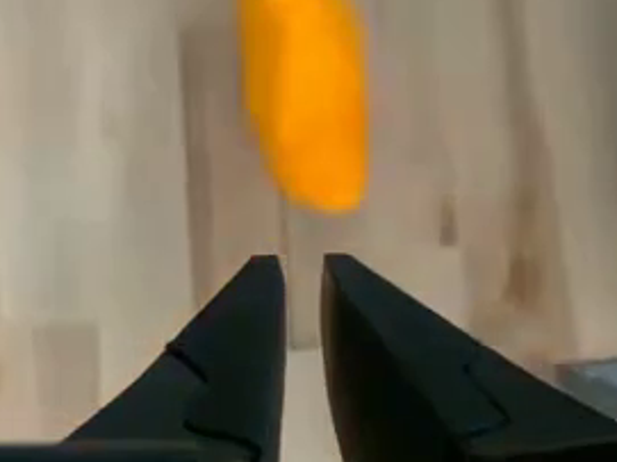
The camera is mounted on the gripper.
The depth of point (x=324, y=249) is 359 mm.
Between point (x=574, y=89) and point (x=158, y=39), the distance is 212 mm.
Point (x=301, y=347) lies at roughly 358 mm from the camera.
